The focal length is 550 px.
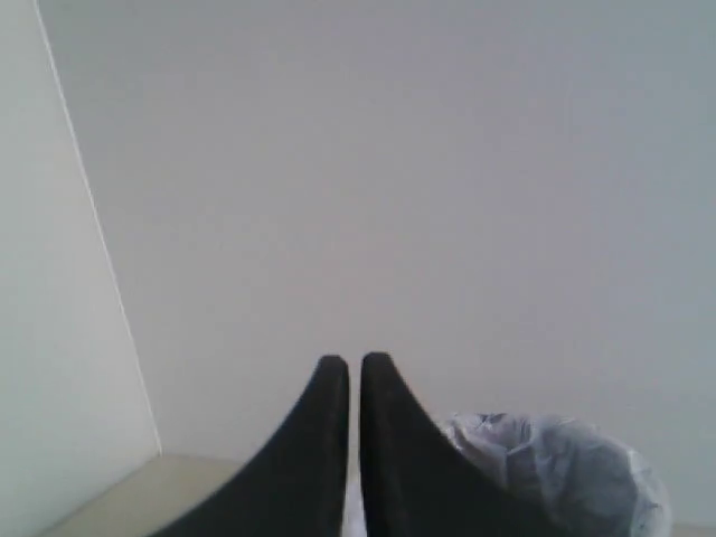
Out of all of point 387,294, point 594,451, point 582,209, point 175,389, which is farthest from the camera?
point 175,389

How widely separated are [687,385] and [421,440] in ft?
2.129

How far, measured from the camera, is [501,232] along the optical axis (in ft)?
2.061

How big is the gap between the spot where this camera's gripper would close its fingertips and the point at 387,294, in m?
0.586

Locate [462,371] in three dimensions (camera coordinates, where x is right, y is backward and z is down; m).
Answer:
(0.133, -0.701, 0.164)

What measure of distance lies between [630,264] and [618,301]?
0.146 ft

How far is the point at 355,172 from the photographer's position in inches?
26.24

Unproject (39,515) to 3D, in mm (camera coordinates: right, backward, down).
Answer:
(-445, -777, 382)

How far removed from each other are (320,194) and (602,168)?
32.2 cm

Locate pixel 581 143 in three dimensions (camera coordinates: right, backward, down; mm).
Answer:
(229, -570, -101)

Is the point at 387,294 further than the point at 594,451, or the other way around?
the point at 387,294

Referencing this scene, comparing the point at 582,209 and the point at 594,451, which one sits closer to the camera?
the point at 594,451

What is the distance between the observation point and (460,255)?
65.5 cm

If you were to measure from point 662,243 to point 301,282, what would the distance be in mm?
429

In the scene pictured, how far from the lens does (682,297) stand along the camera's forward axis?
23.05 inches

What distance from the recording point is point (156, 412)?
0.920 metres

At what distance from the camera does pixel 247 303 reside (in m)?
0.786

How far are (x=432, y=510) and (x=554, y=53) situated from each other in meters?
0.566

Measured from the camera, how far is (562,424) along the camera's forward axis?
522mm

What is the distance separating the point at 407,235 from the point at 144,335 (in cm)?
47.2

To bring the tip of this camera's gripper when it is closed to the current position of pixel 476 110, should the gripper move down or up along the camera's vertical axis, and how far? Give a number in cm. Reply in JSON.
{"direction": "up", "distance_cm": 17.4}

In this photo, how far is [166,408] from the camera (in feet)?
2.985

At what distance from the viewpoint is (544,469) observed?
20.55 inches

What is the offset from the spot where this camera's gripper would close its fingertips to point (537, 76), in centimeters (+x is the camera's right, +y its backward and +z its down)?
(18.3, -44.4, -20.0)

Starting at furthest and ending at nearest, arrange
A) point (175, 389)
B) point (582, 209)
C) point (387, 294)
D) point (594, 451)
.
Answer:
point (175, 389) → point (387, 294) → point (582, 209) → point (594, 451)

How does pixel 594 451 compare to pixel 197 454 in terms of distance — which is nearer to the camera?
pixel 594 451

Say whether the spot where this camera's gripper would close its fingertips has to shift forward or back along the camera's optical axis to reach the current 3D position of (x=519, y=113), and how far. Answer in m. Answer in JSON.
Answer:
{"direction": "forward", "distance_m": 0.462}
